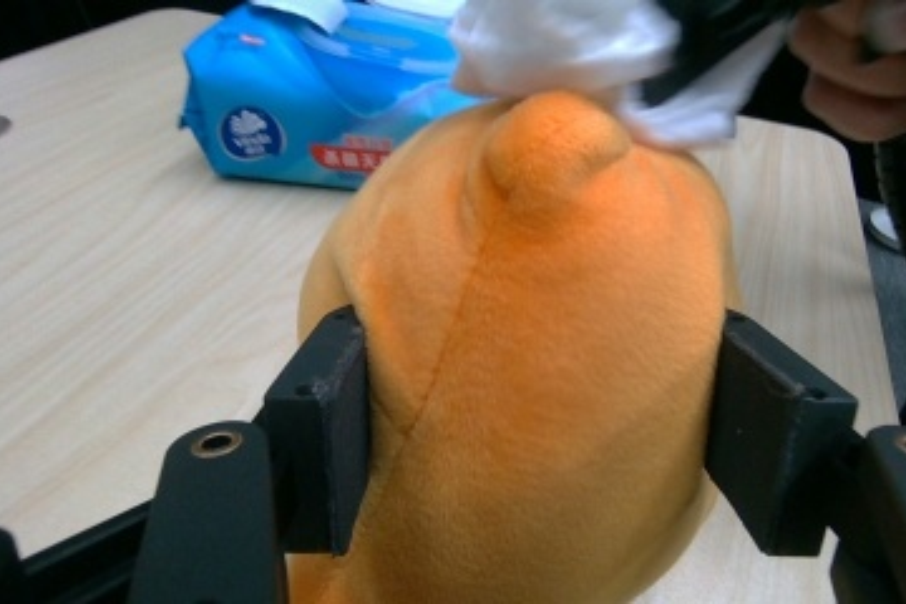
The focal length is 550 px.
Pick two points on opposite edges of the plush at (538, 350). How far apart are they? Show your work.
Physical size ≈ 5.3 cm
Opposite edges: (369, 344), (716, 357)
Size in the image = √((716 - 369)² + (357 - 344)²) = 347 px
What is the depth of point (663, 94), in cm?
9.8
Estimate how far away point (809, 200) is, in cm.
31.3
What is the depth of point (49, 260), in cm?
25.0
